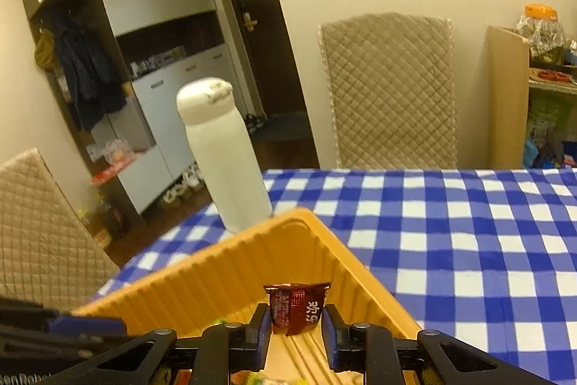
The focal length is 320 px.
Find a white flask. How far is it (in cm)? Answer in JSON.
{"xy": [218, 137], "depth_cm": 31.8}
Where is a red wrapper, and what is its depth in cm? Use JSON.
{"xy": [296, 304], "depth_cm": 14.0}
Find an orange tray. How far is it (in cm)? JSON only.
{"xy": [220, 282], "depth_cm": 28.1}
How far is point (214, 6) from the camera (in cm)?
225.9
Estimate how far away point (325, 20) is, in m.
0.950
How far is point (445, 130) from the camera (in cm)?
90.8
